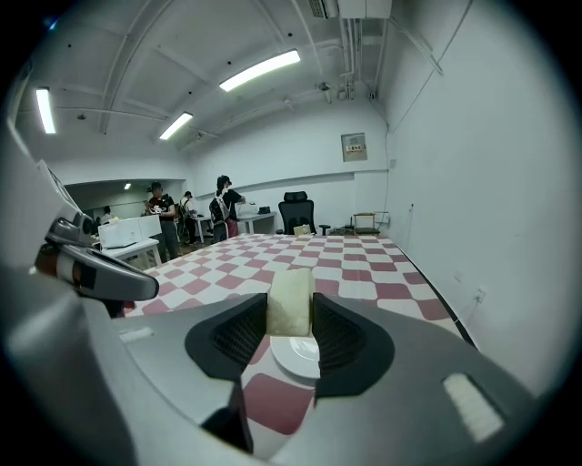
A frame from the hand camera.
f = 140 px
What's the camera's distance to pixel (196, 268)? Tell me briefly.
0.48 metres, roughly.
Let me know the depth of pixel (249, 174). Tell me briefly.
About 3.14 metres.
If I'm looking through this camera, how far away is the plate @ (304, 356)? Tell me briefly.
Estimated at 0.16 metres.
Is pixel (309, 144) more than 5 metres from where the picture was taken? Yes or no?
No.
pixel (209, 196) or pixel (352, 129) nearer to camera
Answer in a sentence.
Pixel (352, 129) is in front.
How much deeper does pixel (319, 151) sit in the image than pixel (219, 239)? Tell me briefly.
Roughly 0.36 metres farther from the camera.
